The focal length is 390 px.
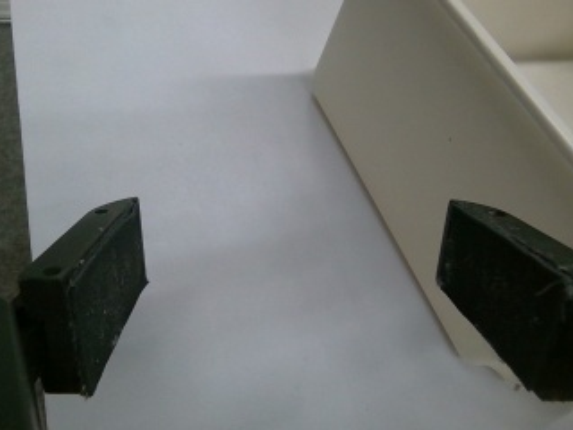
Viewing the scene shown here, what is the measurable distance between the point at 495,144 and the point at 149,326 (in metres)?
0.13

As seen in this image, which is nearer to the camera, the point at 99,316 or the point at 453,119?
the point at 99,316

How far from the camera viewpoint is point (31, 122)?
0.15 meters

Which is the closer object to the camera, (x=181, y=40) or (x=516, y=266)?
(x=516, y=266)

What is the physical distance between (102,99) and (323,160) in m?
0.11

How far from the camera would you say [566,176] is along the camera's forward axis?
0.11 metres

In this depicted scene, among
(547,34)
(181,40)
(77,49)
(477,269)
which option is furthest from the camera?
(547,34)

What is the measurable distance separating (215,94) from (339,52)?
0.204ft

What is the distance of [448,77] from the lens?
0.449 ft

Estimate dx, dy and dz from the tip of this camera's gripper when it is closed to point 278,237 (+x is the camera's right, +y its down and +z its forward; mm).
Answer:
(-3, 2, 52)

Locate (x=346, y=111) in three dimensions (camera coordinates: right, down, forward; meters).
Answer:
(0.028, -0.049, 0.189)

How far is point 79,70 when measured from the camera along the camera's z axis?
172 mm

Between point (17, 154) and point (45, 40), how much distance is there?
0.78 metres

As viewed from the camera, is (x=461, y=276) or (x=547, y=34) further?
(x=547, y=34)

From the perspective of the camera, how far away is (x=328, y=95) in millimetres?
197

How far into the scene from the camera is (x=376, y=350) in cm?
15.8

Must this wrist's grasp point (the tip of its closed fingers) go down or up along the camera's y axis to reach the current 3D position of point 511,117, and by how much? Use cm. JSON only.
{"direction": "up", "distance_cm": 3.7}

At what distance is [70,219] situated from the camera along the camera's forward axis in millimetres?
140

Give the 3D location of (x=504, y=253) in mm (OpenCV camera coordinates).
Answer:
(43, 8, 81)

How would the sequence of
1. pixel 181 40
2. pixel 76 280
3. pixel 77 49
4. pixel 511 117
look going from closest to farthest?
pixel 76 280, pixel 511 117, pixel 77 49, pixel 181 40

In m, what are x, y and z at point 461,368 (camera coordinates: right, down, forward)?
(0.071, 0.063, 0.166)

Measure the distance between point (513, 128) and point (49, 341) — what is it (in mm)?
132

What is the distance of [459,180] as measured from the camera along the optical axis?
14.5 cm

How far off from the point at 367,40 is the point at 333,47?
2.4cm

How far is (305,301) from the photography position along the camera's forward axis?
157 millimetres

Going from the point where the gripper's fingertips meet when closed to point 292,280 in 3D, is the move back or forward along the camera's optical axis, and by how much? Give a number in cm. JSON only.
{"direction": "forward", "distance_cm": 4.6}

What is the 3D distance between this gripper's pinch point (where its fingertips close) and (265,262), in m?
0.05
